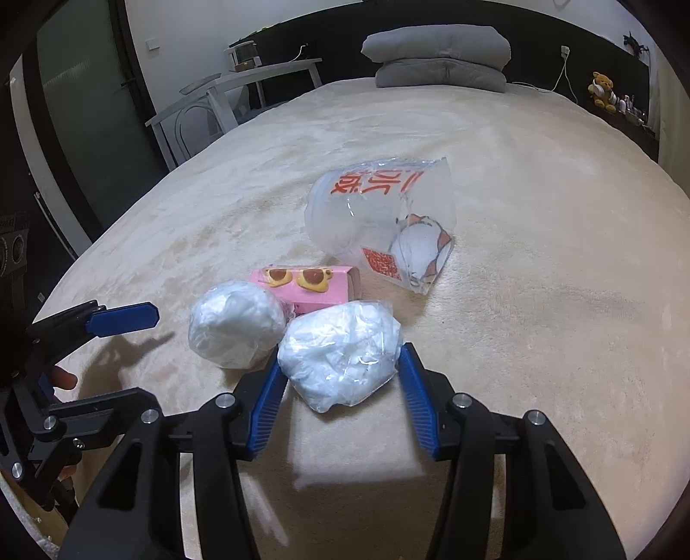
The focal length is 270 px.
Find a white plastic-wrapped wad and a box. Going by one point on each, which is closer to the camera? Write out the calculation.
White plastic-wrapped wad: at (339, 353), depth ≈ 10.1 cm
Box: at (312, 288), depth ≈ 13.0 cm
Compare the depths: 10.1 < 13.0
Answer: white plastic-wrapped wad
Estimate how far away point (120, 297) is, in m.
0.21
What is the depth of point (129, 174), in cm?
97.0
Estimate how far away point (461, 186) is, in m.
0.21
